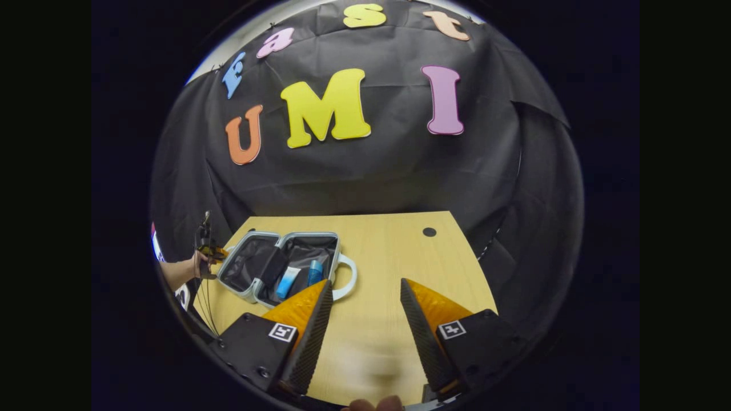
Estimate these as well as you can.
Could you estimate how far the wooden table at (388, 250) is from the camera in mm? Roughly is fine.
about 662 mm

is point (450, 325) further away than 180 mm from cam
no

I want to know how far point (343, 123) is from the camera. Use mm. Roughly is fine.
about 617 mm

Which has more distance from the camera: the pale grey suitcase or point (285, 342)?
the pale grey suitcase

